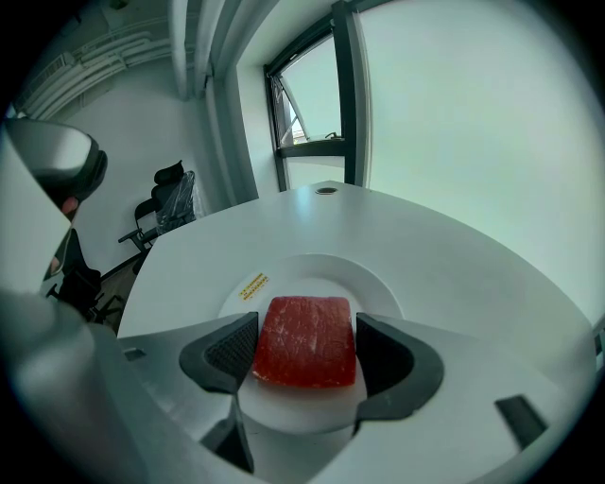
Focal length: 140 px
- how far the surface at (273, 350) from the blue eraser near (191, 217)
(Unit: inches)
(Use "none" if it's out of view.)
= none
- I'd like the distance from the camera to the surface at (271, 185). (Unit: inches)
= 55
